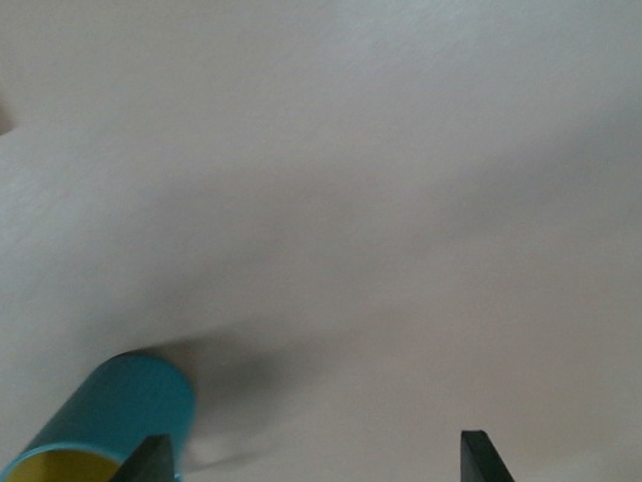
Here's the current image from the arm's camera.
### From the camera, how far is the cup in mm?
247 millimetres

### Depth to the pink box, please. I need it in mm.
No pink box in view, so I can't say.

